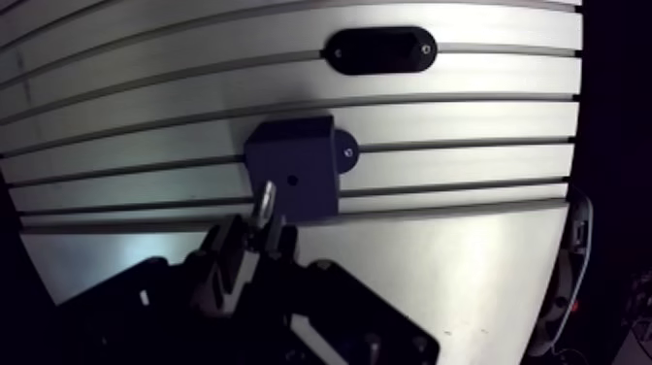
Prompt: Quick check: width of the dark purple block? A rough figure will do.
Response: Maybe 7 centimeters.

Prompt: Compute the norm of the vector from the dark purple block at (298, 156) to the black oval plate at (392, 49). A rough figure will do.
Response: The distance is about 13 centimeters.

